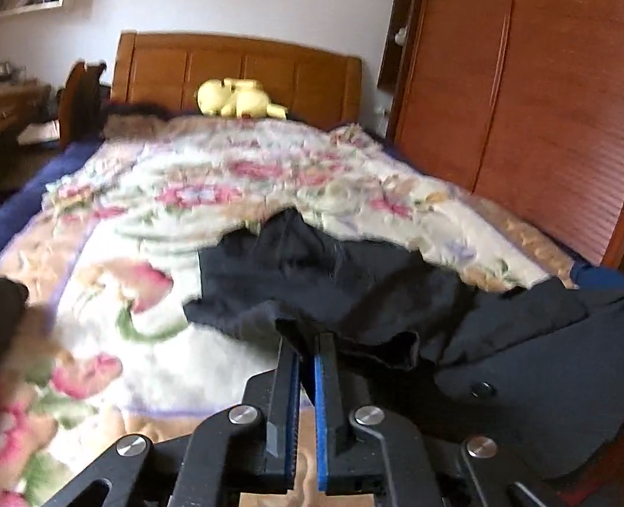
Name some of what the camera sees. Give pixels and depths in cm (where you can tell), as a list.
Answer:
- black coat (522, 337)
- flowered blanket (258, 179): 108.0 cm

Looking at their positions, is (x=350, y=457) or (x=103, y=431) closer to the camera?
(x=350, y=457)

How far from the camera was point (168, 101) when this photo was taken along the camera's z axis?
174.7 centimetres

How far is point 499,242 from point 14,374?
1.019 m

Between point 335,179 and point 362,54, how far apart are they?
55.19 inches

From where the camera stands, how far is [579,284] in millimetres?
681

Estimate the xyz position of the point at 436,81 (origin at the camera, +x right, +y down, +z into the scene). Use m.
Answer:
(0.614, -0.844, 1.566)

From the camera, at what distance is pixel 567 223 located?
3.146 ft

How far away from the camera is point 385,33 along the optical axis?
2.040 meters

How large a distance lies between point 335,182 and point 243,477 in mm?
1101

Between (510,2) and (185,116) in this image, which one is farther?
(185,116)

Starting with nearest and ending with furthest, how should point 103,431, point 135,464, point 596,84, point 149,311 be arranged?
point 135,464
point 103,431
point 149,311
point 596,84

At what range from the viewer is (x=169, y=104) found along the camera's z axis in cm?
175.3

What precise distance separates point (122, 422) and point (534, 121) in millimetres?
1391

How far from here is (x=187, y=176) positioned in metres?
0.991

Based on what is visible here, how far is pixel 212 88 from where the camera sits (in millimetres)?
1665

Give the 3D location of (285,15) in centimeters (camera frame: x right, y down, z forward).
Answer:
(-15.1, -142.6, 183.1)

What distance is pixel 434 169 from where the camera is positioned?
1619 mm
